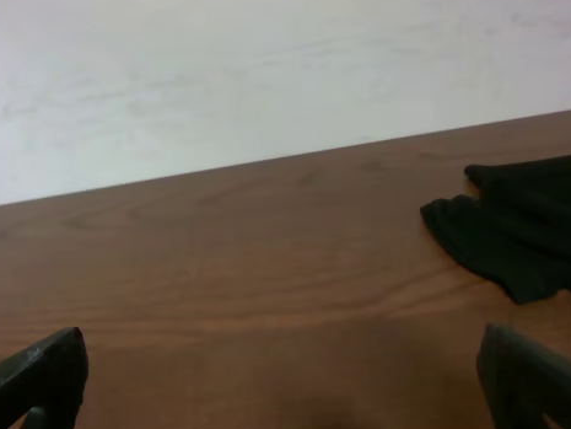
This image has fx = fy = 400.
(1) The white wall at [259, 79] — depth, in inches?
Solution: The camera is 22.0 inches from the white wall at [259, 79].
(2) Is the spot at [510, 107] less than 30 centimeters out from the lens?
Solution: no
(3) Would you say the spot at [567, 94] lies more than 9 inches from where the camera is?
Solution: yes
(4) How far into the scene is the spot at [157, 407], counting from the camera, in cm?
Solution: About 28.0 centimeters from the camera.
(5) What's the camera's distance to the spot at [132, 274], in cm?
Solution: It's about 42.6 centimeters away.
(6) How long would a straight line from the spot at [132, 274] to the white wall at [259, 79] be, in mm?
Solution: They're about 315 millimeters apart.
